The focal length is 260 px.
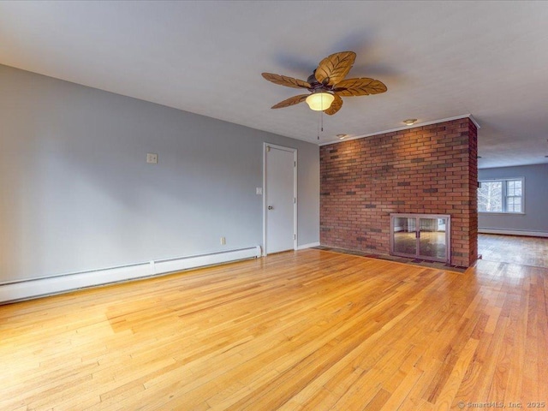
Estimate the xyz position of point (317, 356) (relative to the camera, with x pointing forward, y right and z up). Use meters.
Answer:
(1.70, 0.29, -1.00)

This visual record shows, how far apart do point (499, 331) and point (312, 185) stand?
4.21 m

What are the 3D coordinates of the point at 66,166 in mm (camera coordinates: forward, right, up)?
(2873, -2335, 438)

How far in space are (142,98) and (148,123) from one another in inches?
12.3

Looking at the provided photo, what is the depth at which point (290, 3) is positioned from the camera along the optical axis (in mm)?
1724

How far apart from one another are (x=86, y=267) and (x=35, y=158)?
4.25ft

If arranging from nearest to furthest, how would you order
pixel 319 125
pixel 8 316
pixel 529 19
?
1. pixel 529 19
2. pixel 8 316
3. pixel 319 125

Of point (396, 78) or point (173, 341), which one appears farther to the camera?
point (396, 78)

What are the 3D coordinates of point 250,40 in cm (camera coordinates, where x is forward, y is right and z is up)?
(212, -20, 137)

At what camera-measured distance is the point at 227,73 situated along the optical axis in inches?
105

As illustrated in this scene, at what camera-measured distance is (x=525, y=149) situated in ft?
20.2

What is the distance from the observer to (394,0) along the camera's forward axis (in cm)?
169

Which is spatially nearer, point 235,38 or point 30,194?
point 235,38

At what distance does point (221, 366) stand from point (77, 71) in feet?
10.3

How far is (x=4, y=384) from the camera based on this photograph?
143 cm

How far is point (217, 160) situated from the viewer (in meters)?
4.17

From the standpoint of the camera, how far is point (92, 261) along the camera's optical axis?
9.95 ft

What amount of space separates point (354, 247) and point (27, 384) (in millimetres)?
5034

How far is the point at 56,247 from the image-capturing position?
9.24ft

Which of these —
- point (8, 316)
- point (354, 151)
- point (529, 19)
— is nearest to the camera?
point (529, 19)

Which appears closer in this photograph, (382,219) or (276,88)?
(276,88)

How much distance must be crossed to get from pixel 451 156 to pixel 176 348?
4.56 metres

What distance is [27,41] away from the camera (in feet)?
7.07
